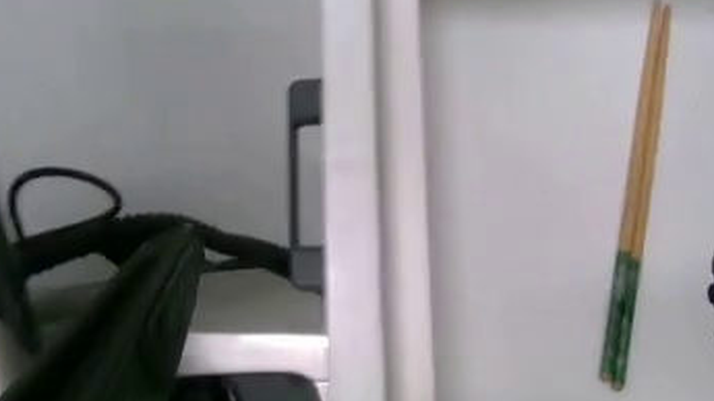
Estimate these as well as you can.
Distance, the surface at (572, 125) to the surface at (268, 54)? Measure in metres. Reply in plain English.
The distance is about 0.466 metres.
The surface at (249, 85): less than 0.4 metres from camera?
no
Work out how far the surface at (566, 52) is from the surface at (477, 275). Measure in metres. Reply in plain English.
Just about 0.147 metres.
please estimate depth for the surface at (371, 247)
Measure in metres. Reply in plain English.
Depth: 0.212 metres.
Which is more close to camera, the surface at (626, 273) or the surface at (268, 54)? Reply in plain English.
It looks like the surface at (626, 273) is nearer.
Give me the range from the camera to the surface at (572, 125). Measure in metres. Reply in plain English.
The surface at (572, 125) sits about 0.394 metres away.
Looking at this photo, what's the depth of the surface at (477, 275)? Measure in metres. Reply in plain English.
The camera is 0.377 metres from the surface at (477, 275).
